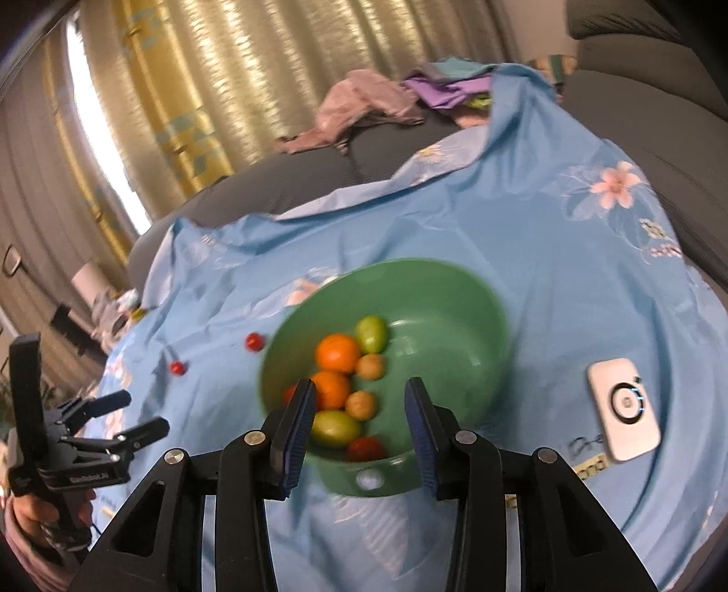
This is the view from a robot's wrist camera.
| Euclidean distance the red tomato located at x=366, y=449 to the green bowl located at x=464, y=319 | 145 mm |
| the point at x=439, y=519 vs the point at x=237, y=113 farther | the point at x=237, y=113 |
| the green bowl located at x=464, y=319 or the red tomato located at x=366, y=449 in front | the red tomato |
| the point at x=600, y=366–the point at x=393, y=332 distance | 219 mm |
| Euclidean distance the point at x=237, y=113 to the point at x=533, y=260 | 1079 mm |
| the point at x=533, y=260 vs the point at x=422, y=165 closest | the point at x=533, y=260 |
